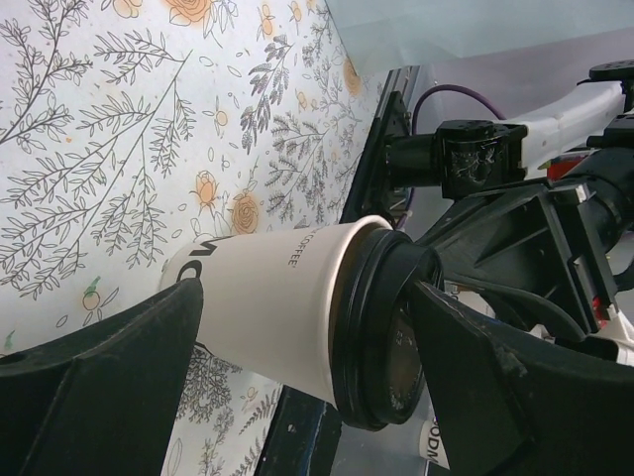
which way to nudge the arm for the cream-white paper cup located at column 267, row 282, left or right left
